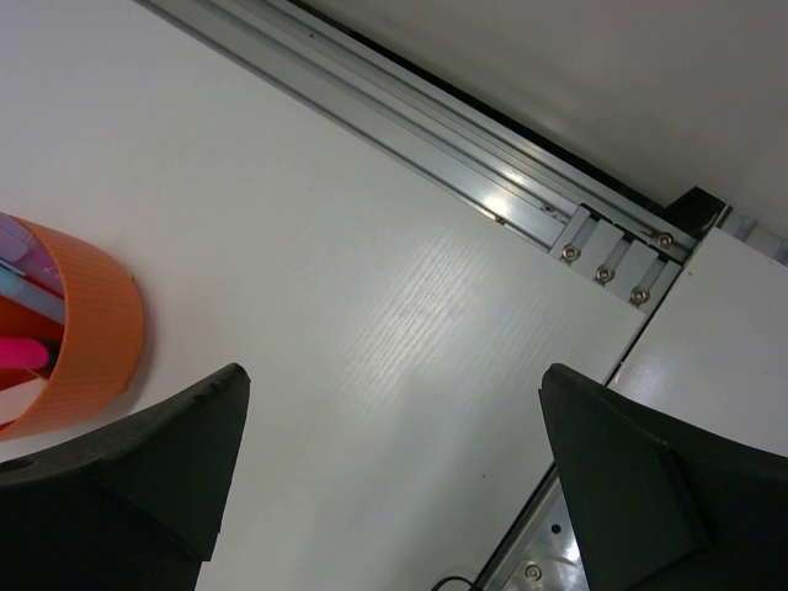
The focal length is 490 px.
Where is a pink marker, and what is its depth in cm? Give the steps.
Position in the image: (20, 249)
Opposite edges: (20, 270), (38, 243)
Size in pixels = √((38 - 20)² + (270 - 243)²) = 32 px
Actual size ≈ 1.9 cm
Distance = focal length × actual size / size in pixels = 490 × 1.9 / 32 = 29.1 cm
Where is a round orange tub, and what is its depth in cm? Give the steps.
Position in the image: (105, 326)
Opposite edges: (72, 237), (72, 422)
Size in pixels = 422 - 237 = 185 px
Actual size ≈ 12.5 cm
Distance = focal length × actual size / size in pixels = 490 × 12.5 / 185 = 33.1 cm
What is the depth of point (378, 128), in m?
0.39
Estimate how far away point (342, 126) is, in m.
0.40
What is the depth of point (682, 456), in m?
0.08
